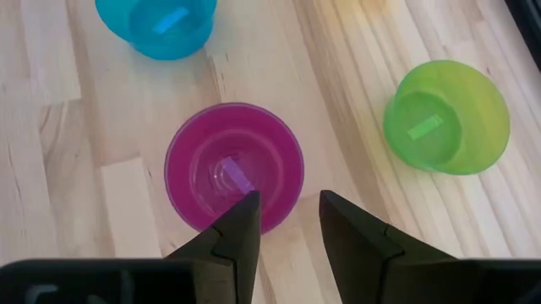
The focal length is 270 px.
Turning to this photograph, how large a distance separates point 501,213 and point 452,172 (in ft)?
0.29

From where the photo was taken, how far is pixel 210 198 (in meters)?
0.27

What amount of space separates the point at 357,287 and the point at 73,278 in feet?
0.22

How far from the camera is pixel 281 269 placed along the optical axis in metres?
0.27

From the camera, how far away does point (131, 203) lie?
0.27 metres

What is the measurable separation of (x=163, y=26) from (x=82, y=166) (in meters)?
0.18

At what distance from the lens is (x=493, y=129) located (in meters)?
0.28

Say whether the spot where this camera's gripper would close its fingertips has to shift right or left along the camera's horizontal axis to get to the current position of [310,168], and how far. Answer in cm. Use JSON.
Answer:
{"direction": "right", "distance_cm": 3.5}

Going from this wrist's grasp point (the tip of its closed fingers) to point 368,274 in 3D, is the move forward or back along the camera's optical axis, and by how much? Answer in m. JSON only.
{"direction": "back", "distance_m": 0.041}

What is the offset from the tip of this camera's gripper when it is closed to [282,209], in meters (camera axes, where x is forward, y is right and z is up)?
(0.136, 0.002, -0.031)

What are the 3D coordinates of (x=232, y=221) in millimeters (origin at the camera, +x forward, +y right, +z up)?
(76, -10, -19)

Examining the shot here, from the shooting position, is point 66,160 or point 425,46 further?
point 425,46

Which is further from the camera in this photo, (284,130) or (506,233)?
(506,233)

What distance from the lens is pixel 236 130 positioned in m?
0.28

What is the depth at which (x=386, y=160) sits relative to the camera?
11.94 inches

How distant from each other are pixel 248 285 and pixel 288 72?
27.2 cm

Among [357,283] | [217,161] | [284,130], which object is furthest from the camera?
[217,161]

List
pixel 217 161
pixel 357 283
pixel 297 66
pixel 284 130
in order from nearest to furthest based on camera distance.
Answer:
pixel 357 283 < pixel 284 130 < pixel 217 161 < pixel 297 66

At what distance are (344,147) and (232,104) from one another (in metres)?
0.13

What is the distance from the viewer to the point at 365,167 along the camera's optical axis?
29.9 cm

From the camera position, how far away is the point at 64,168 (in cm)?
27.2

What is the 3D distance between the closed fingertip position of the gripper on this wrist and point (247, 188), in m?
0.17

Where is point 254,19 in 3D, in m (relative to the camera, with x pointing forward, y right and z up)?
(0.325, -0.017, 0.161)

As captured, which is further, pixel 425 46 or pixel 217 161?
pixel 425 46

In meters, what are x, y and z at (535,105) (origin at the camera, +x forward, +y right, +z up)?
(0.335, 0.331, 0.059)

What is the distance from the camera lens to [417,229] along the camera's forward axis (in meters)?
0.29

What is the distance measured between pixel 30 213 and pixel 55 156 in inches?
2.27
